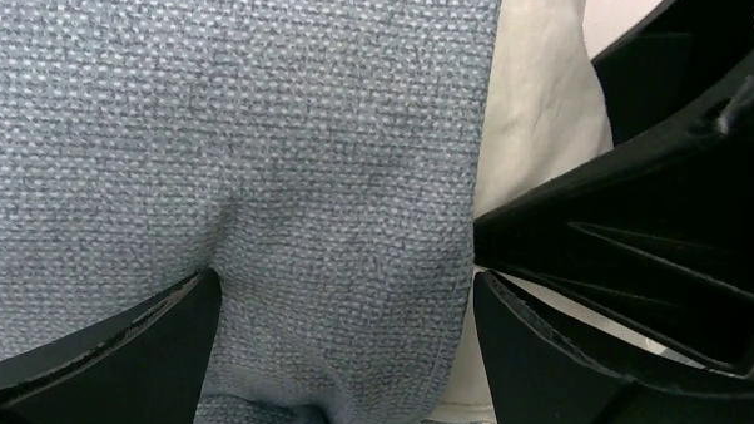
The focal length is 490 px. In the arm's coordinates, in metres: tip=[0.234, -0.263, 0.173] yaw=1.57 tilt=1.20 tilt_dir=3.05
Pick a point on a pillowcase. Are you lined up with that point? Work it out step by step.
Pillowcase: at (279, 104)
Where the gripper would land if lowered vertically: (347, 279)
Gap right in the image: about -0.025 m
Gap up in the image: about 0.034 m
Image right, in the arm's axes = (cos(yaw), sin(yaw)) = (cos(1.57), sin(1.57)) = (0.001, 1.000)
Image up, in the arm's axes = (-sin(yaw), cos(yaw)) = (-1.000, 0.001)
Move = gap right * image right + gap up * image up = -0.025 * (0.001, 1.000) + 0.034 * (-1.000, 0.001) = (-0.034, -0.025) m
Goal = tip + move = (0.234, -0.263) + (-0.034, -0.025) = (0.200, -0.288) m
Distance to move = sqrt((-0.034)^2 + (-0.025)^2) = 0.042 m
Lined up (within 0.02 m)? 0.042 >= 0.02, so no
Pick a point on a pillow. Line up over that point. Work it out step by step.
Pillow: at (542, 67)
Where the gripper would land if lowered vertically: (347, 279)
Gap right in the image: about 0.046 m
Gap up in the image: about 0.055 m
Image right, in the arm's axes = (cos(yaw), sin(yaw)) = (cos(1.57), sin(1.57)) = (0.001, 1.000)
Image up, in the arm's axes = (-sin(yaw), cos(yaw)) = (-1.000, 0.001)
Move = gap right * image right + gap up * image up = 0.046 * (0.001, 1.000) + 0.055 * (-1.000, 0.001) = (-0.055, 0.046) m
Goal = tip + move = (0.234, -0.263) + (-0.055, 0.046) = (0.179, -0.217) m
Distance to move = sqrt((-0.055)^2 + 0.046^2) = 0.072 m
Lined up before moving (within 0.02 m)? 0.072 >= 0.02, so no
